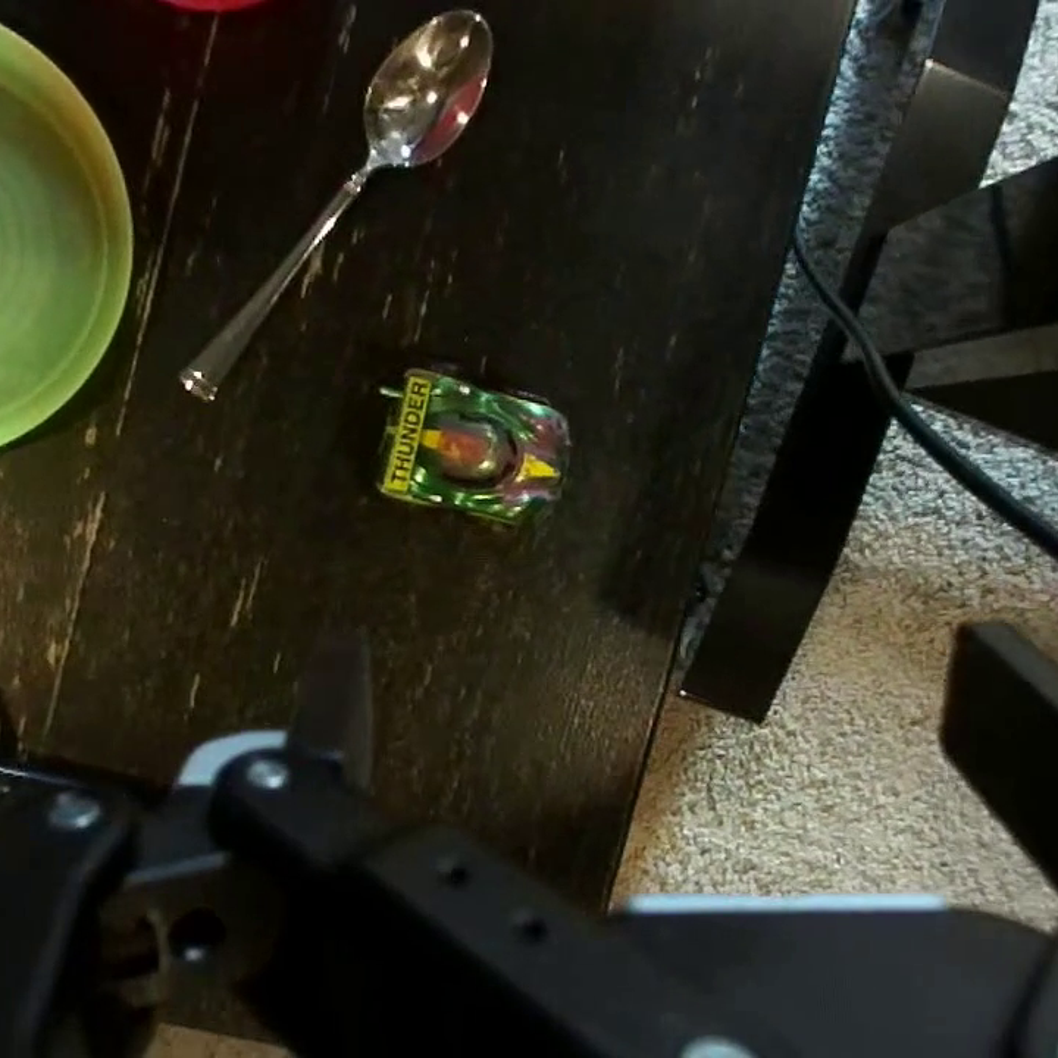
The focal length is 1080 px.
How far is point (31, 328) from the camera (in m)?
0.465
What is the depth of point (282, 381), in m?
0.473
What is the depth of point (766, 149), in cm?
48.2
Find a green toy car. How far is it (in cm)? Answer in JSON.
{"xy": [475, 453], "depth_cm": 43.3}
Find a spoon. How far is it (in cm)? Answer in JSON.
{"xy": [429, 78], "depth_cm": 45.7}
